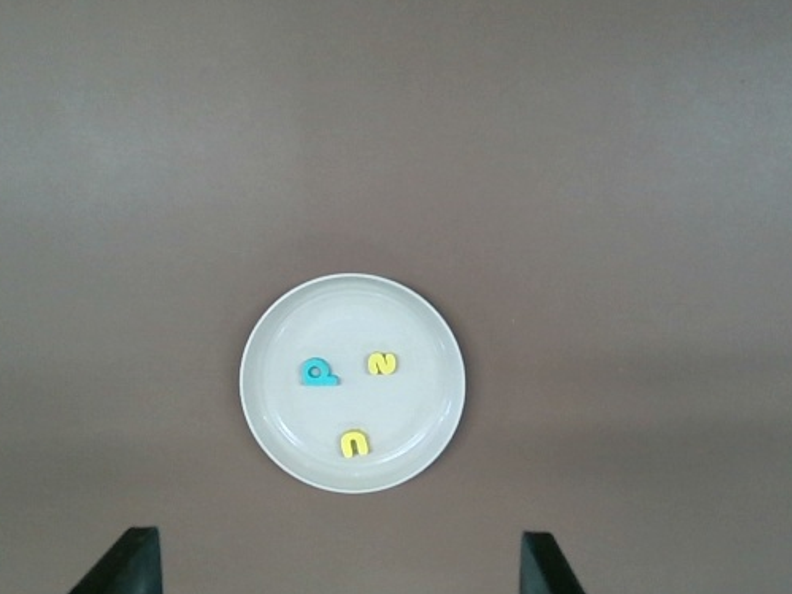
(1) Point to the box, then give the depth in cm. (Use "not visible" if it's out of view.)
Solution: not visible
